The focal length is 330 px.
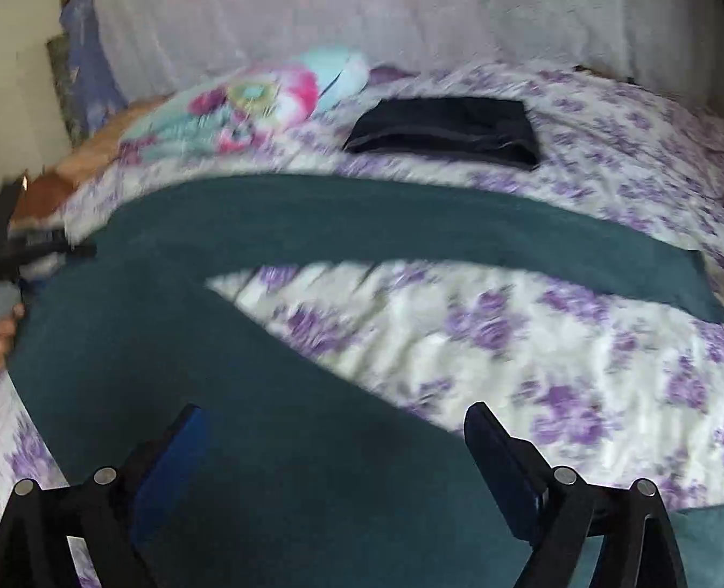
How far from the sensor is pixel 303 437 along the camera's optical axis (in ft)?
0.460

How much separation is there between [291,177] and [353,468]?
31.1 cm

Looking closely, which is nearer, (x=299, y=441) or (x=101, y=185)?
(x=299, y=441)

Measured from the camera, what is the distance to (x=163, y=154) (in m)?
0.516

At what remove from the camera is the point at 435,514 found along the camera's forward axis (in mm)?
110

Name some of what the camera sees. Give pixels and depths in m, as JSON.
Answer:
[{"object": "floral bedsheet", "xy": [576, 368], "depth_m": 0.157}, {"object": "folded dark garment", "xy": [447, 132], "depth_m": 0.374}]

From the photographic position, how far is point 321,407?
0.152 metres

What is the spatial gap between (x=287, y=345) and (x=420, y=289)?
9.2 cm

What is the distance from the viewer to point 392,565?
0.314ft

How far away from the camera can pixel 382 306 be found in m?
0.207

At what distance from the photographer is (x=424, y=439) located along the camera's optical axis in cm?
13.4

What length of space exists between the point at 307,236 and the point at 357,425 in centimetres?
16.9

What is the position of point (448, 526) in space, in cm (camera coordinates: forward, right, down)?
(10.5, 3.6, 9.1)

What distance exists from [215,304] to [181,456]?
14.0cm

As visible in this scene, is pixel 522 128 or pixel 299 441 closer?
pixel 299 441

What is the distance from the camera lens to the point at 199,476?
0.125m

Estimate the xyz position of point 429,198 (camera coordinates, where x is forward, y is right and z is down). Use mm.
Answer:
(297, 63, -90)

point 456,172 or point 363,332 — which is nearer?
point 363,332
